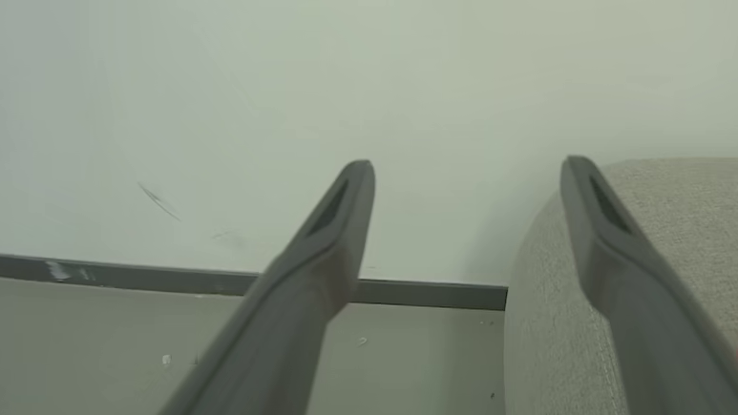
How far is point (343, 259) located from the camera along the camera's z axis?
0.09 m

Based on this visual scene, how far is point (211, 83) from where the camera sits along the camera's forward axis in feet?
1.78

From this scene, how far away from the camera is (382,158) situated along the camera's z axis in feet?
1.83

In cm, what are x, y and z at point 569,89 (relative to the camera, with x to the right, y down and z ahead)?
(20.6, -12.3, 45.9)

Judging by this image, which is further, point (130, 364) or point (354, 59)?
point (130, 364)

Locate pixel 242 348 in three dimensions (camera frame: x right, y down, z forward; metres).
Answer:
(-0.018, 0.021, 0.072)

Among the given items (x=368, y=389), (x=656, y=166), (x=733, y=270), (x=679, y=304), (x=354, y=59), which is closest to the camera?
(x=679, y=304)

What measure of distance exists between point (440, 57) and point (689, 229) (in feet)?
0.94

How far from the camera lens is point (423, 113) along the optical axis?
1.678 ft

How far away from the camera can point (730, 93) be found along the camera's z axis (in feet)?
1.39

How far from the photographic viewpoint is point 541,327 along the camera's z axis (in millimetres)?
325

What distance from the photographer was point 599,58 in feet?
1.42

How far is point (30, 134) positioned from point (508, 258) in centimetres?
62.5

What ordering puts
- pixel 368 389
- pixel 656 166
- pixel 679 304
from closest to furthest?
pixel 679 304 < pixel 656 166 < pixel 368 389

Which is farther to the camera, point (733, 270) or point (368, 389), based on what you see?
point (368, 389)

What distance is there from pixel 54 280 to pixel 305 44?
0.59 meters

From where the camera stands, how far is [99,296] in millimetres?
777

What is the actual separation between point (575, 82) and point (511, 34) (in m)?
0.08

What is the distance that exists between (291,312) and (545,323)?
0.937ft

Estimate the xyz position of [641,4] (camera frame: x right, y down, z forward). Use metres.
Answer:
(0.249, -0.188, 0.394)

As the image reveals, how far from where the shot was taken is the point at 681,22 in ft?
1.29

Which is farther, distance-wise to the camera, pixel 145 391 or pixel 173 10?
pixel 145 391

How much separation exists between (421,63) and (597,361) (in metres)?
0.34
